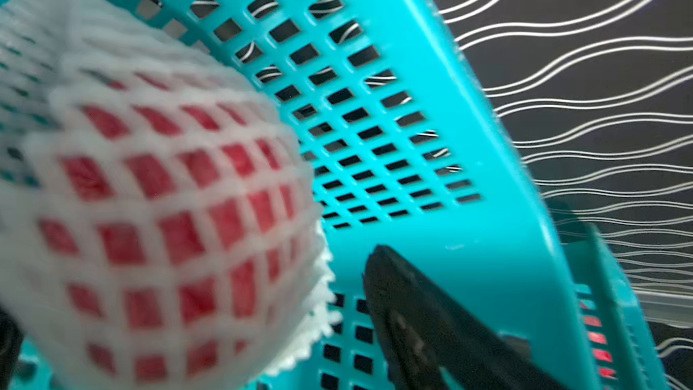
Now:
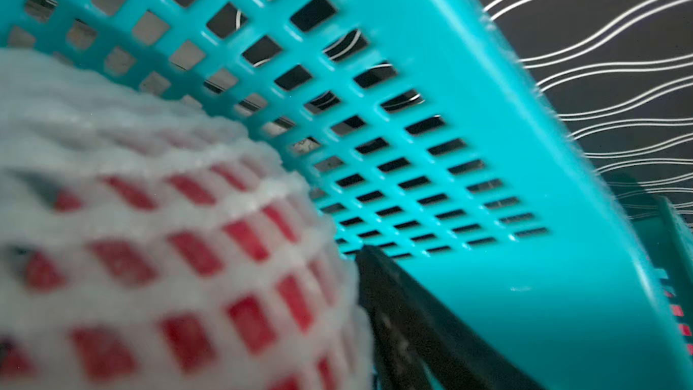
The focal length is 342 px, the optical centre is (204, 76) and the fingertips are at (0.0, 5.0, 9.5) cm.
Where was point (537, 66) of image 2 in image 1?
[494, 96]
